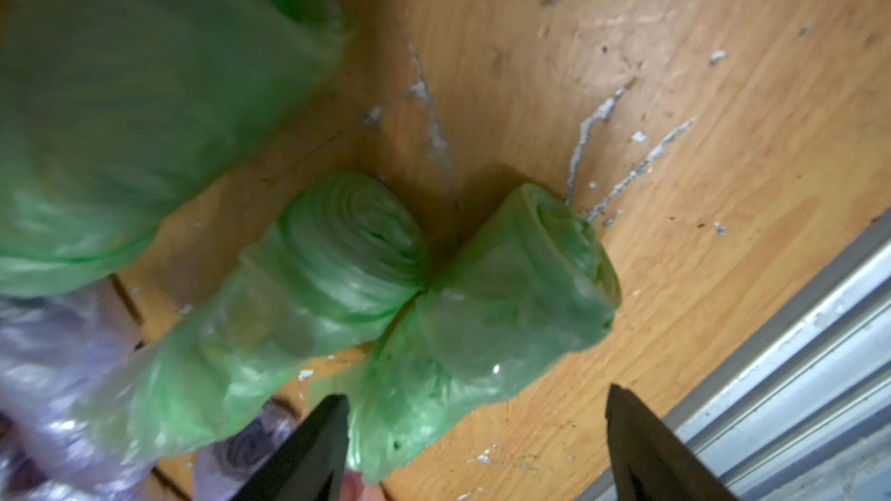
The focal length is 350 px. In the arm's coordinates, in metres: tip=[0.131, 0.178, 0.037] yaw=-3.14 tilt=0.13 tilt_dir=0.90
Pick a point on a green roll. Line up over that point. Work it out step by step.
Green roll: at (520, 304)
Going straight down, the gripper lands at: (471, 411)
Gap right in the picture: about 0.010 m
Gap up in the picture: about 0.039 m
Picture right, in the arm's axes = (cos(yaw), sin(yaw)) = (cos(-3.14), sin(-3.14)) = (-1.000, -0.002)
Picture up, in the arm's axes = (-sin(yaw), cos(yaw)) = (0.002, -1.000)
Move = gap right * picture right + gap up * picture up = 0.010 * (-1.000, -0.002) + 0.039 * (0.002, -1.000) = (-0.010, -0.039) m
Goal = tip + move = (0.131, 0.178) + (-0.010, -0.039) = (0.121, 0.139) m
Distance to move = sqrt((-0.010)^2 + (-0.039)^2) = 0.040 m
Lined up before moving (within 0.02 m)? 0.040 >= 0.02, so no
